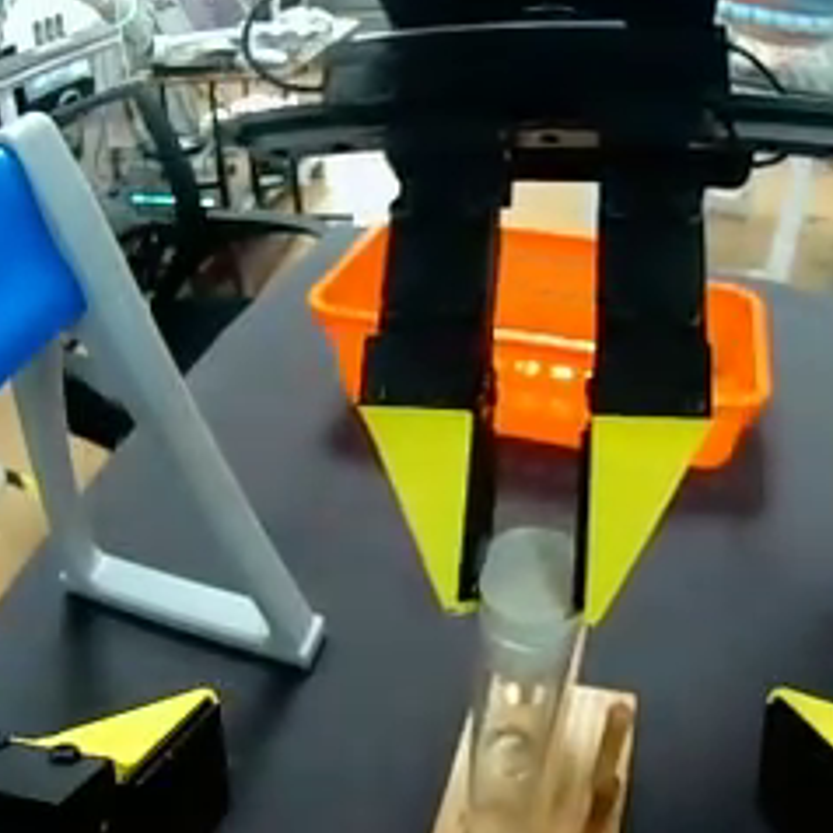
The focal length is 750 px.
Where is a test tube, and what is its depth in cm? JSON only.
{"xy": [526, 666], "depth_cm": 13.7}
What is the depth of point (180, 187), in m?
1.259
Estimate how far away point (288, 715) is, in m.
0.335
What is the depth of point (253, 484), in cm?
46.0
